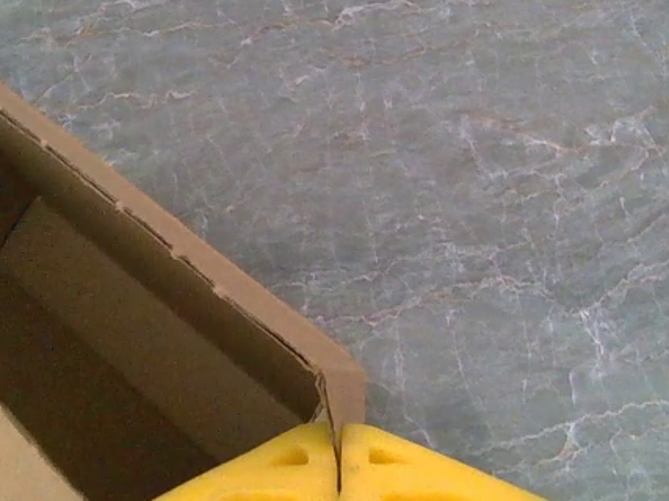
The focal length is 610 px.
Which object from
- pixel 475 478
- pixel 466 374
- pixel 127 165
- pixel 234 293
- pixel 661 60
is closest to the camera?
pixel 475 478

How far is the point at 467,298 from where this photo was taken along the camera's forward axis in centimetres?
25.5

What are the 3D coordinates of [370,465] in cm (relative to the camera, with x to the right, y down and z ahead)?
(0.5, 2.7, 7.8)

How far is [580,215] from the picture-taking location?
10.07 inches

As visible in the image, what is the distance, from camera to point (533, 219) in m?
0.258

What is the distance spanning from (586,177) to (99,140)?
0.762 ft

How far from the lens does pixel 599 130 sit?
0.264 metres

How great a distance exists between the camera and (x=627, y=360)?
23.8cm

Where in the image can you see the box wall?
(148,260)

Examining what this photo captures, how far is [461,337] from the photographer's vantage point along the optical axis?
25.1 centimetres

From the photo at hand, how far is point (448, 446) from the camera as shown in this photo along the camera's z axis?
0.790ft

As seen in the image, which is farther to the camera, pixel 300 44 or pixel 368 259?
pixel 300 44

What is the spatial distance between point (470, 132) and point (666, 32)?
10.1 centimetres

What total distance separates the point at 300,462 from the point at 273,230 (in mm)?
201

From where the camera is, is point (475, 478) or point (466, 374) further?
point (466, 374)

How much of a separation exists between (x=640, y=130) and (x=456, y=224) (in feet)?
0.294

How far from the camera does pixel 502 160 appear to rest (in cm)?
26.8

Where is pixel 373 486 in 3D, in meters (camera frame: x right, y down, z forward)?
(0.005, 0.028, 0.073)
